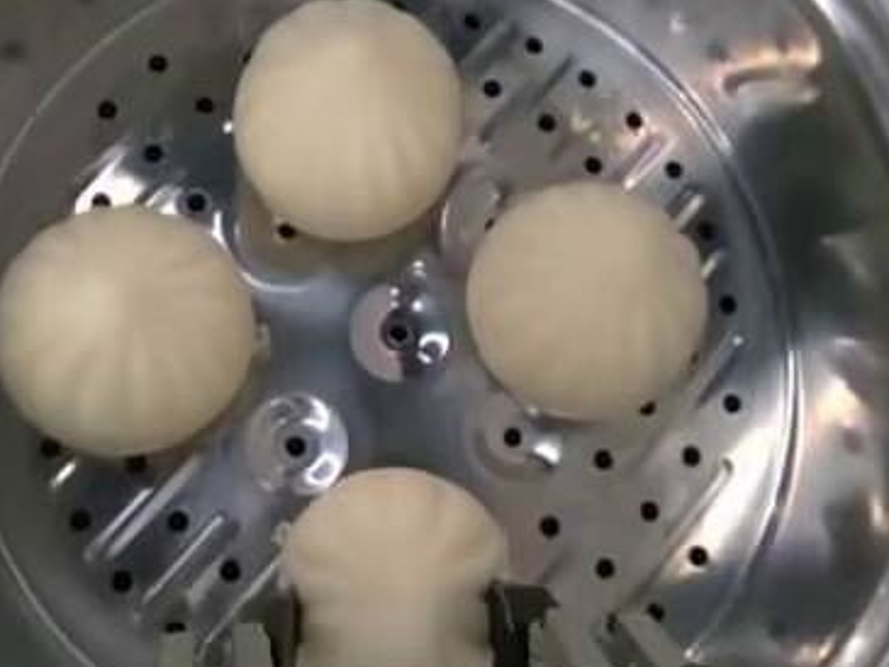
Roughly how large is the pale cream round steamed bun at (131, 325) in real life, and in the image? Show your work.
Real span ≈ 7.4 cm
Edges: (6, 388), (237, 273)
Span in the image = √((237 - 6)² + (388 - 273)²) = 258 px
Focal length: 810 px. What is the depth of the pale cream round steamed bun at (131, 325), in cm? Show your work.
Depth = focal length · real span / span in the image = 810 · 7.4 / 258 = 23.2 cm
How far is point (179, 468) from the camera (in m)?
0.25
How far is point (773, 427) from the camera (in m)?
0.26
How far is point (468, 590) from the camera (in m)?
0.23
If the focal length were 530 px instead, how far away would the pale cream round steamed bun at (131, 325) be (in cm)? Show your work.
Depth = focal length · real span / span in the image = 530 · 7.4 / 258 = 15.2 cm
